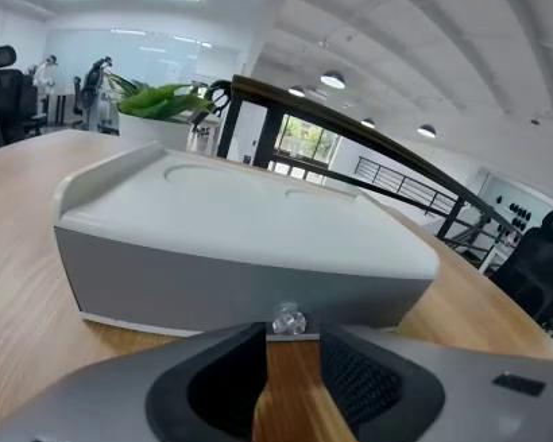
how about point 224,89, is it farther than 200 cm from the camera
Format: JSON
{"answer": false}

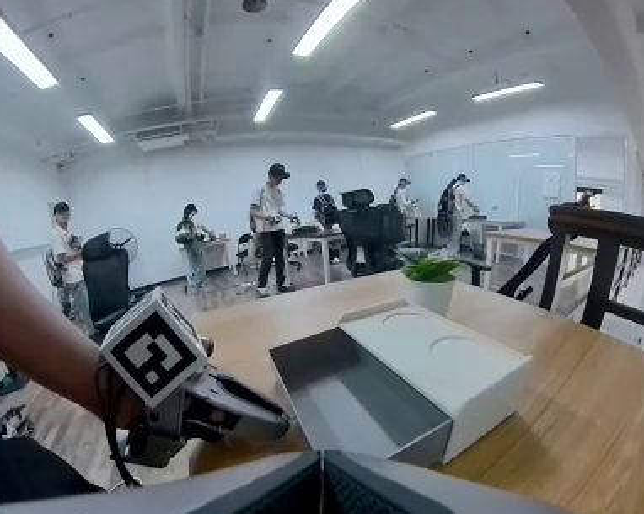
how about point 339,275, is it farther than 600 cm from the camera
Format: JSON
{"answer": false}

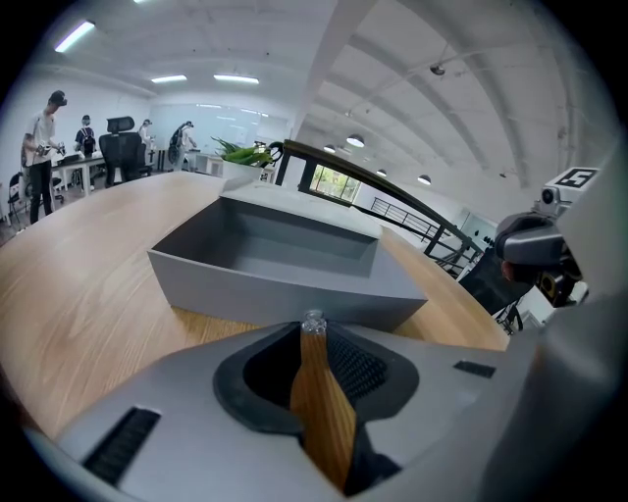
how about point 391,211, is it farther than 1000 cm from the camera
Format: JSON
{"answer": false}

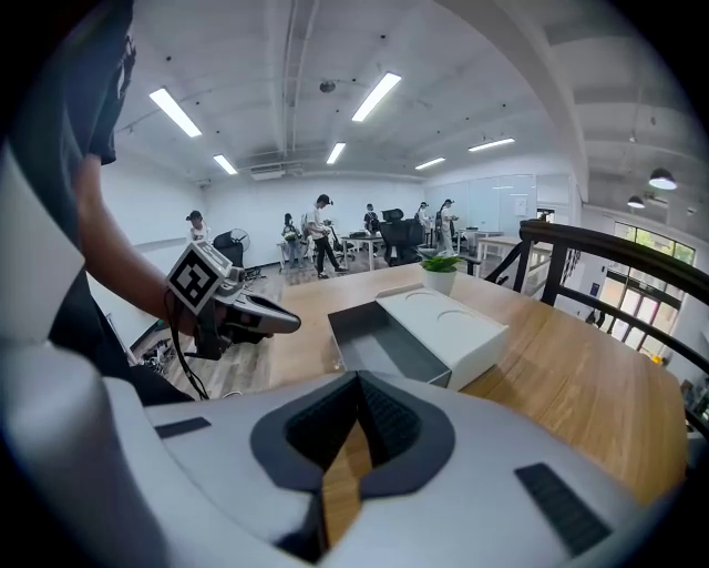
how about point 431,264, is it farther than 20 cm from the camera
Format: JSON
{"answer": true}

